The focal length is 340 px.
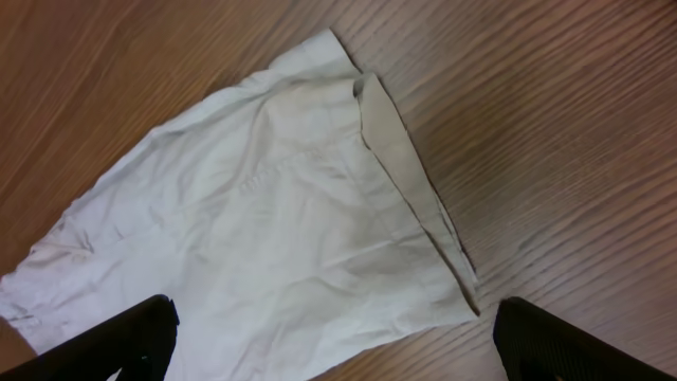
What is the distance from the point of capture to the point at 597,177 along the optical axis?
27.2 cm

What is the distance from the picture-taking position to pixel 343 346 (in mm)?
328

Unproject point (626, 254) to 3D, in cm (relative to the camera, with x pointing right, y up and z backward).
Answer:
(24.2, -5.4, -28.2)

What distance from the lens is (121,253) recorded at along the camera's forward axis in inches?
14.05

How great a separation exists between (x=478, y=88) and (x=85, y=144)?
0.396m

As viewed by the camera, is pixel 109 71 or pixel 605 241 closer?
pixel 605 241

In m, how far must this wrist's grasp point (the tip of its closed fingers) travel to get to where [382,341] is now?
0.261

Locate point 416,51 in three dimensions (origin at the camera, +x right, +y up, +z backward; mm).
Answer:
(65, 111, -276)

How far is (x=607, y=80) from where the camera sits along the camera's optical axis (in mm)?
254

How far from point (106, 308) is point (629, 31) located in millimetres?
556

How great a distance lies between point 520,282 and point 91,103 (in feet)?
1.493

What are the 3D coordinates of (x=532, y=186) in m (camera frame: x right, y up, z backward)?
(0.164, 0.002, -0.284)

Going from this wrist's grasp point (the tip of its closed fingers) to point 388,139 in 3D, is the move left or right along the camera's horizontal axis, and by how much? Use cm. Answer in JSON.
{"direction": "right", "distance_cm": 4.6}

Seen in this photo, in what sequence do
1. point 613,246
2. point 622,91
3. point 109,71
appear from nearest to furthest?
1. point 622,91
2. point 613,246
3. point 109,71

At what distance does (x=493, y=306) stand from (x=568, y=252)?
0.081 meters

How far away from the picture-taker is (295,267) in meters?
0.338

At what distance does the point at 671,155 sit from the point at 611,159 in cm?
3.8

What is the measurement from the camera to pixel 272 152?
12.57 inches

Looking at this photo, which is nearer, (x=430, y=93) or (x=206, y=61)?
(x=430, y=93)

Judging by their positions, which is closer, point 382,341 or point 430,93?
point 430,93

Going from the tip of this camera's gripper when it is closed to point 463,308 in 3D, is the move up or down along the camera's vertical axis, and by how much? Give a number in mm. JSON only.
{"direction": "down", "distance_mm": 71}

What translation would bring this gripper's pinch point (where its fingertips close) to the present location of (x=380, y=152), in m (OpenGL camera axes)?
(0.040, 0.067, -0.208)

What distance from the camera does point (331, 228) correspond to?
0.330m

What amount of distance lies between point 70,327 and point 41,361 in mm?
466

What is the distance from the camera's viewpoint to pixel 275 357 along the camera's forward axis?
34.1 cm

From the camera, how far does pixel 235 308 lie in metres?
0.343

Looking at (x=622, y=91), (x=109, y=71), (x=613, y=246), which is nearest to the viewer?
(x=622, y=91)
